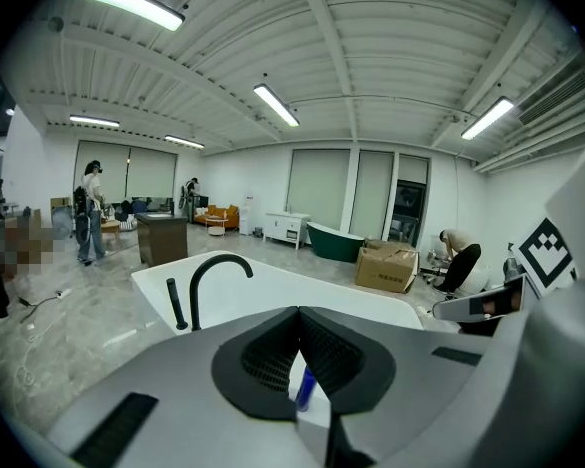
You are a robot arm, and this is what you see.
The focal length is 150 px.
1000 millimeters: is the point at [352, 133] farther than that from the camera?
Yes.
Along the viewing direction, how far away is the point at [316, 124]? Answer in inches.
113.6 inches.
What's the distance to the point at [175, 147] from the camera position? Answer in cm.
434.4 centimeters.
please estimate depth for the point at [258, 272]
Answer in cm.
103.5 centimeters.
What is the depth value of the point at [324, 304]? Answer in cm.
85.7 centimeters.
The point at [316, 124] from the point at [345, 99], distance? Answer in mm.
1297 millimeters.
